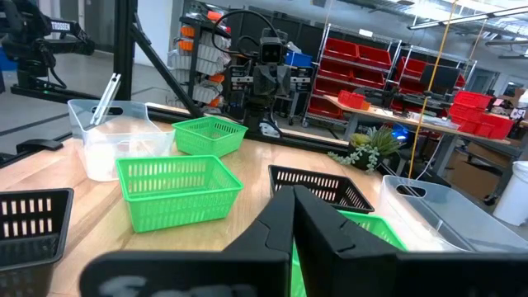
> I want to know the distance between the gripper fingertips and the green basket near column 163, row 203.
~9.7 inches.
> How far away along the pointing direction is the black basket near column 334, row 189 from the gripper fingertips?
~13.2 inches.
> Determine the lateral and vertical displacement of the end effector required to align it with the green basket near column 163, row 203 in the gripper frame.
Left: 5.1 inches, then down: 4.4 inches.
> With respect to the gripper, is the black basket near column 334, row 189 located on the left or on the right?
Right.
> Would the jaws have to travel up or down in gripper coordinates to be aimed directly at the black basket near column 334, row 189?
Down.
